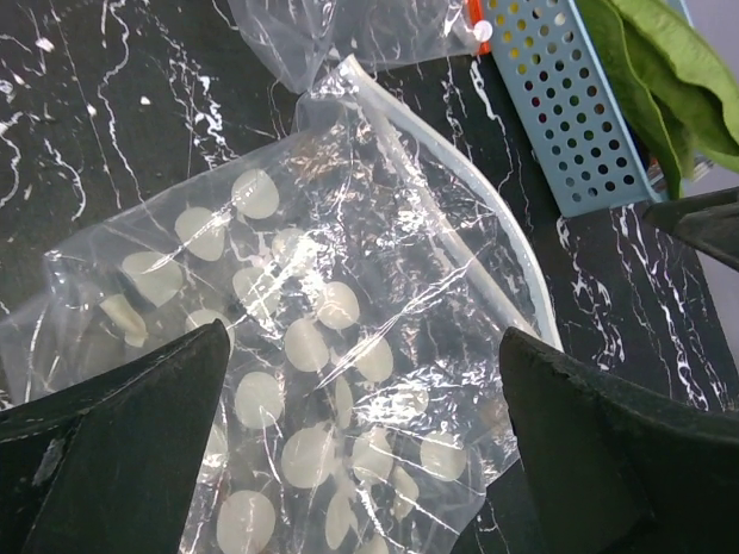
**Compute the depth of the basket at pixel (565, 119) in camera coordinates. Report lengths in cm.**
~37.5 centimetres

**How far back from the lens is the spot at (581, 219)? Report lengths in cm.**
~44.1 centimetres

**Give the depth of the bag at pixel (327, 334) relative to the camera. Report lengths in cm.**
~27.8 centimetres

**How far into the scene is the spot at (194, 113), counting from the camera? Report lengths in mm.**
~258 millimetres

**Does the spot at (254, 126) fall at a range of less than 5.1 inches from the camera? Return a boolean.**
false

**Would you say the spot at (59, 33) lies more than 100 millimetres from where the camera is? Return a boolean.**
true

